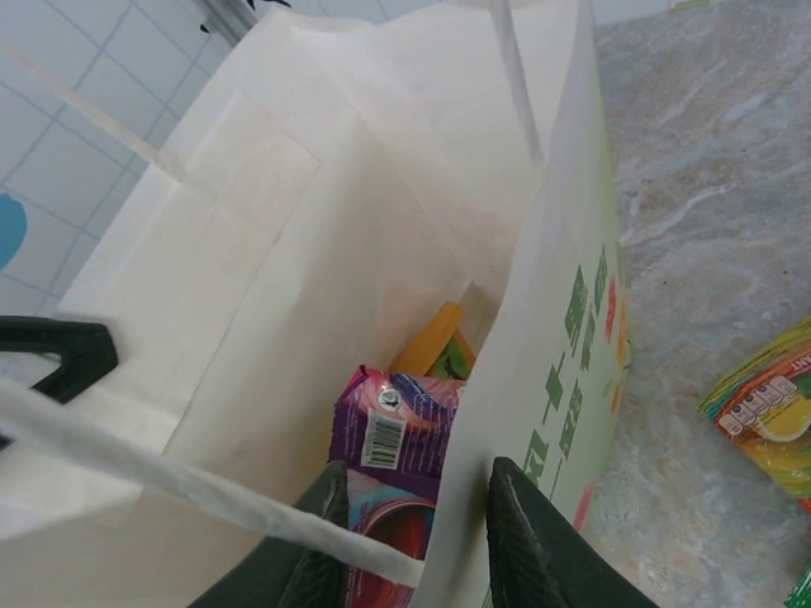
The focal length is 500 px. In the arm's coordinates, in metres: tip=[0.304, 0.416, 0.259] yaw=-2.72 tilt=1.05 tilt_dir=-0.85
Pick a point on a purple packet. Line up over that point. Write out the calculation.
Purple packet: at (388, 424)
Spot straight below the gripper: (616, 552)
Gap right in the picture ≈ -0.061 m
Gap up in the picture ≈ 0.044 m
Picture right, in the arm's axes = (cos(yaw), sin(yaw)) = (cos(-2.72), sin(-2.72)) = (-0.912, -0.409)
Picture up, in the arm's axes = (-sin(yaw), cos(yaw)) = (0.409, -0.912)
Move = gap right × picture right + gap up × picture up = -0.061 × (-0.912, -0.409) + 0.044 × (0.409, -0.912) = (0.074, -0.015) m
Target = tip + move = (0.304, 0.416) + (0.074, -0.015) = (0.378, 0.401) m
Length of the move = √(0.074² + (-0.015)²) = 0.076 m
Lined up before moving (within 0.02 m)? 0.076 ≥ 0.02, so no
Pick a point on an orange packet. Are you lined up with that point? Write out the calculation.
Orange packet: at (435, 341)
Spot straight below the gripper: (616, 552)
Gap right in the picture ≈ -0.060 m
Gap up in the picture ≈ 0.103 m
Picture right, in the arm's axes = (cos(yaw), sin(yaw)) = (cos(-2.72), sin(-2.72)) = (-0.912, -0.409)
Picture up, in the arm's axes = (-sin(yaw), cos(yaw)) = (0.409, -0.912)
Move = gap right × picture right + gap up × picture up = -0.060 × (-0.912, -0.409) + 0.103 × (0.409, -0.912) = (0.097, -0.069) m
Target = tip + move = (0.304, 0.416) + (0.097, -0.069) = (0.401, 0.347) m
Length of the move = √(0.097² + (-0.069)²) = 0.119 m
Lined up (within 0.02 m)? 0.119 ≥ 0.02, so no
